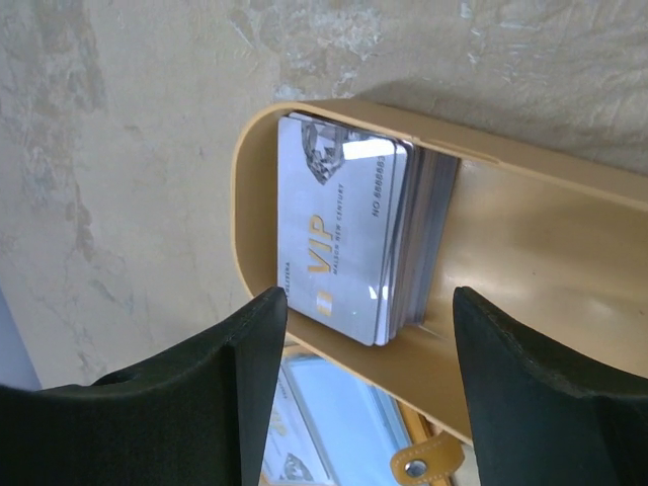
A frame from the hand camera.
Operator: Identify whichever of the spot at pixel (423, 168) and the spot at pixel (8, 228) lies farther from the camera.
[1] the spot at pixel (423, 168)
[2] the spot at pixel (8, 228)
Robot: 2
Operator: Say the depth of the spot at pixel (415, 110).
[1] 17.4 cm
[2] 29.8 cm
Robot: 1
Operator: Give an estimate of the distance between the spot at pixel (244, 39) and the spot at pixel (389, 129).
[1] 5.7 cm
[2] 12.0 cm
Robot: 2
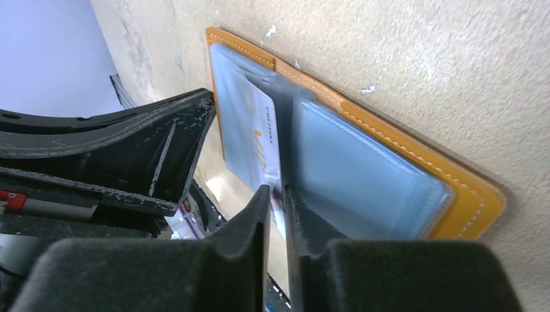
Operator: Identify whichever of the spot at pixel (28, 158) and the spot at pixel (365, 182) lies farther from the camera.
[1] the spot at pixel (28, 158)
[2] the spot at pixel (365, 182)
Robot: 1
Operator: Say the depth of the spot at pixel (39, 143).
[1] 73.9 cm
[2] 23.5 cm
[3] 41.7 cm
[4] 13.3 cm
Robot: 4
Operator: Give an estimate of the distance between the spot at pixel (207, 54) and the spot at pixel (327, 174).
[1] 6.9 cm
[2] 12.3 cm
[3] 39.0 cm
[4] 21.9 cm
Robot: 2
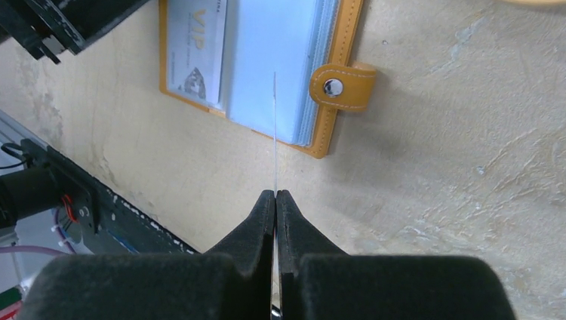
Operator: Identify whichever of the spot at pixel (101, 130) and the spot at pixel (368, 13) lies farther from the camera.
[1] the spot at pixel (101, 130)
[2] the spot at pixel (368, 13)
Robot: 1
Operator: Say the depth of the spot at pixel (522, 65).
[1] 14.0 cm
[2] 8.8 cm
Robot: 1
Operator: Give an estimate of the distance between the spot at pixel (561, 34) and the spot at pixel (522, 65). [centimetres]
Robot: 1.6 cm
